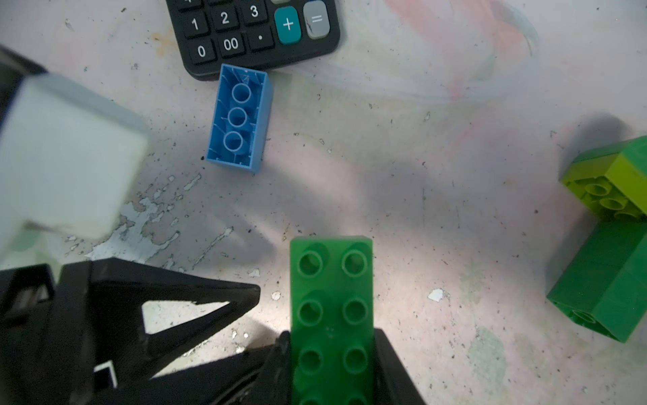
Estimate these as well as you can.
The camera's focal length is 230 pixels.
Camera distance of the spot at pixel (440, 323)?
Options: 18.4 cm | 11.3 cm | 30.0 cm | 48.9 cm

18.4 cm

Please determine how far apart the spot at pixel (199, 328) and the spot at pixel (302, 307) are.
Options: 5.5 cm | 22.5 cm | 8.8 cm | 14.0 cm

8.8 cm

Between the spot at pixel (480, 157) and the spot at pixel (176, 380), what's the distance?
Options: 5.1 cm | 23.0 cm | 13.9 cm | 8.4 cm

23.0 cm

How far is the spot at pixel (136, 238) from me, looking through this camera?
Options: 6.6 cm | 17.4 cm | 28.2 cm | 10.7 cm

17.4 cm

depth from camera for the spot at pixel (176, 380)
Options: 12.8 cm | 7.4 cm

7.4 cm

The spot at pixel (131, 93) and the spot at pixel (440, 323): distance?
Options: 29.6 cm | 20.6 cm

29.6 cm

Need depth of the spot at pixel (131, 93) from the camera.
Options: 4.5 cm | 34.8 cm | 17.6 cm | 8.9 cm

17.6 cm

